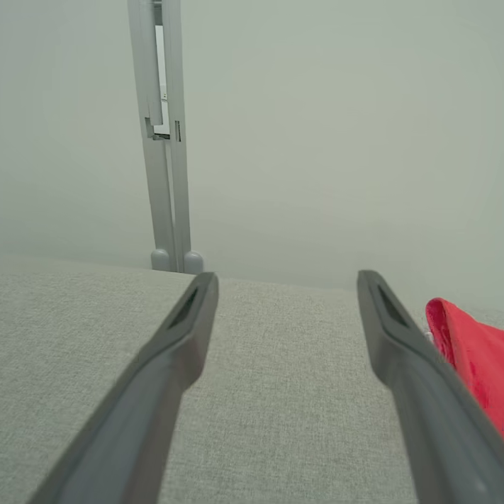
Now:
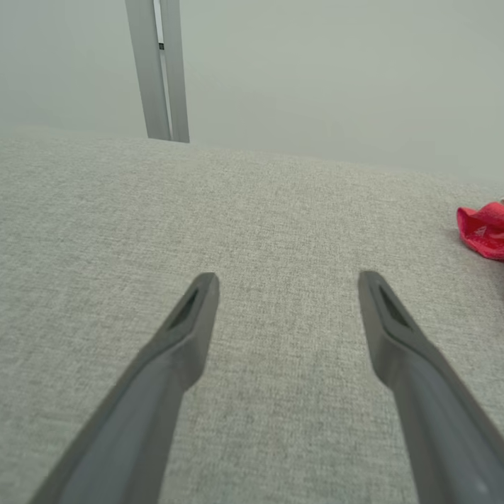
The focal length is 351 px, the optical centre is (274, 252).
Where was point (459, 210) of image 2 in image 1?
hidden
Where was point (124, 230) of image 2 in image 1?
hidden
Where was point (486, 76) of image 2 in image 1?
[431, 203]
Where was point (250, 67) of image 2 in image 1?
[242, 196]
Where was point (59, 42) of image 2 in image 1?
[85, 175]
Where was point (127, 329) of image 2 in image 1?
[170, 460]
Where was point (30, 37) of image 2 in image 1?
[61, 170]
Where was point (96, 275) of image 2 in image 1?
hidden
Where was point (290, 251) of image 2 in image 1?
[273, 391]
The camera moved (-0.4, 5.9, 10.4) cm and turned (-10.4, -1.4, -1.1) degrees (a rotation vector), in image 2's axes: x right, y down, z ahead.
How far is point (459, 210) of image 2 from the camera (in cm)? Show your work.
In image 1: hidden, so can't triangulate
Depth ≈ 21.1 cm
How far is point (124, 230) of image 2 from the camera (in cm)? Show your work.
In image 1: hidden, so can't triangulate
Depth ≈ 19.0 cm
